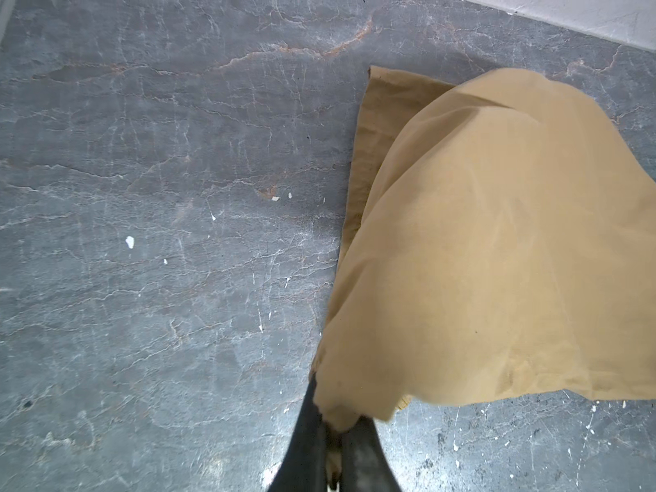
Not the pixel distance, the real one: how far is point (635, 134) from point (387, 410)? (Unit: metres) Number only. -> 0.478
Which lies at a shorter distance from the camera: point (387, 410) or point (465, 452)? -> point (387, 410)
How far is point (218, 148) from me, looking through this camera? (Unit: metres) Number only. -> 0.265
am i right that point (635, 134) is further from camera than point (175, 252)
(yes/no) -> Yes.
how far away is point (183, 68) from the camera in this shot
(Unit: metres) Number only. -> 0.270
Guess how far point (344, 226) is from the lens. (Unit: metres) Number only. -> 0.265
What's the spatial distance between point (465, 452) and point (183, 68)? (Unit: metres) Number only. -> 0.436
